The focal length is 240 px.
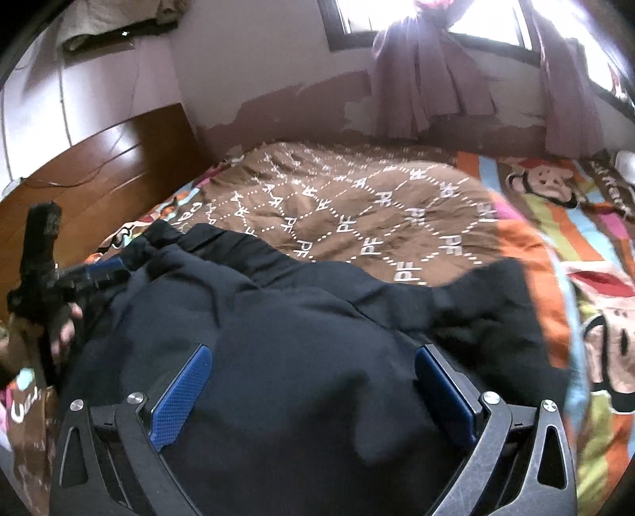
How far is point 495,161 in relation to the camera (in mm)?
554

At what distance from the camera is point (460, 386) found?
7.0 cm

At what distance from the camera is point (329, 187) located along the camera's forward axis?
0.443 metres

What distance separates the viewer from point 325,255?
0.334m

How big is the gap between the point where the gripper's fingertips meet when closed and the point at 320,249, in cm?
23.0

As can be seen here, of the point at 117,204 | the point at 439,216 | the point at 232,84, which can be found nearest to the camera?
the point at 439,216

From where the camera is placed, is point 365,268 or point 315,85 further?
point 315,85

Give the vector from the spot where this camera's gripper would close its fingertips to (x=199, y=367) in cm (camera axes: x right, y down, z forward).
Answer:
(-5.2, 0.4, -3.6)

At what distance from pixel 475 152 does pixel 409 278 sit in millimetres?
808

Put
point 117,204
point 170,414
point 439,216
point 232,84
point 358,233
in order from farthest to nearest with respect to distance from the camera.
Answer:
point 232,84
point 117,204
point 358,233
point 439,216
point 170,414

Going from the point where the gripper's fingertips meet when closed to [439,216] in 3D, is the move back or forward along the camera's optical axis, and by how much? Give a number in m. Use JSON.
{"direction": "forward", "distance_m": 0.161}

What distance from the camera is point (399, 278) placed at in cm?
26.1

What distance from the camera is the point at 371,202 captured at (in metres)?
0.364

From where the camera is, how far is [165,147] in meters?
0.929

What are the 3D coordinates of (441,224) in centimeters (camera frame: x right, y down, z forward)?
(16.6, -6.8, 28.4)

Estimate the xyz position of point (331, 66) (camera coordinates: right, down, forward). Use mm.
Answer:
(67, -850, 716)

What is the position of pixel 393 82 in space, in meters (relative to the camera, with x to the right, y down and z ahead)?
(0.277, -0.685, 0.627)

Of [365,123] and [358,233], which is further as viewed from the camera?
[365,123]

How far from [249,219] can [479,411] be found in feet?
1.411

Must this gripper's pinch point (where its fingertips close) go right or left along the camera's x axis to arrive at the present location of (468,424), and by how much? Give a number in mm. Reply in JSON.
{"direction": "right", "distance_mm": 49}

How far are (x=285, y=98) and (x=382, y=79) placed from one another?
0.451 metres

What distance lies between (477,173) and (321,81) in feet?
2.352

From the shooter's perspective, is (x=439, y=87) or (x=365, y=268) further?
(x=439, y=87)

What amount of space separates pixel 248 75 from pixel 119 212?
0.855 meters

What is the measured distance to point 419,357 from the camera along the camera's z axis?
0.331ft

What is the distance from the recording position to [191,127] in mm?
1091

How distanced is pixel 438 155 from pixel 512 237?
0.533 meters
